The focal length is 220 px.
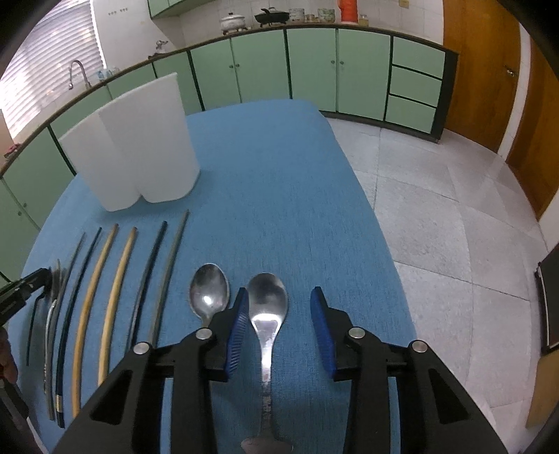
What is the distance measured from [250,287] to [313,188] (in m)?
0.109

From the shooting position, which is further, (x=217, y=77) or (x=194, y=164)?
(x=217, y=77)

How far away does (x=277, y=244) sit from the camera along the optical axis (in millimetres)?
158

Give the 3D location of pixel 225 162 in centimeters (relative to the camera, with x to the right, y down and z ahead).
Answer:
(-6.3, -8.9, 23.5)

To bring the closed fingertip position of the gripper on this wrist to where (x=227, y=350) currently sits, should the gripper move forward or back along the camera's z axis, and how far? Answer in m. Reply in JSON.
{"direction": "back", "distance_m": 0.060}

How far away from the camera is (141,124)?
0.427 ft

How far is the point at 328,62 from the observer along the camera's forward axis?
108.9 centimetres

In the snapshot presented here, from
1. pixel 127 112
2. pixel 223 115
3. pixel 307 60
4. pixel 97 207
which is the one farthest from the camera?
pixel 307 60

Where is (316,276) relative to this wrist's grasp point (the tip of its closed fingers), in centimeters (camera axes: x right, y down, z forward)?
(2.3, -1.1, 1.1)

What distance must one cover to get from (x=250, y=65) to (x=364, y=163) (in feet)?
3.966

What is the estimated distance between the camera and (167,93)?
130 millimetres

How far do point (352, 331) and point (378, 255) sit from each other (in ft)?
0.275

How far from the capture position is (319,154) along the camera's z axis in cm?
22.8

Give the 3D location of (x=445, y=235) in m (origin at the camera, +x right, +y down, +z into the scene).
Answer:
(0.724, -0.013, 0.735)

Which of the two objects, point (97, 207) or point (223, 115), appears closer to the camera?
point (97, 207)

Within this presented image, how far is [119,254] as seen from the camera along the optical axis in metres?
0.167

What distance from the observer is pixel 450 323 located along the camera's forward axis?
52.3 cm

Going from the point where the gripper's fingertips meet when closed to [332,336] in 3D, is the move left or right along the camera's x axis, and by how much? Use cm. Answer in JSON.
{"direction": "right", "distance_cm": 2.0}

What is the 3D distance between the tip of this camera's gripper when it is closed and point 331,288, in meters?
0.033

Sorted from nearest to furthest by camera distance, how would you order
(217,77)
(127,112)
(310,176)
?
1. (127,112)
2. (310,176)
3. (217,77)

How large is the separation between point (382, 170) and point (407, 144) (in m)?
0.461

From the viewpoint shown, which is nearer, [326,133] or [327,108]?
[326,133]

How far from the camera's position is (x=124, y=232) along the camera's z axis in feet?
0.604

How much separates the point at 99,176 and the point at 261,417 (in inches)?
10.19

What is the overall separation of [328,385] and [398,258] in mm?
732

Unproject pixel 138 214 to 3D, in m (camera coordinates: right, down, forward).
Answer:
(-0.154, -0.026, 0.198)

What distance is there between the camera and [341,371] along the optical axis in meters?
0.062
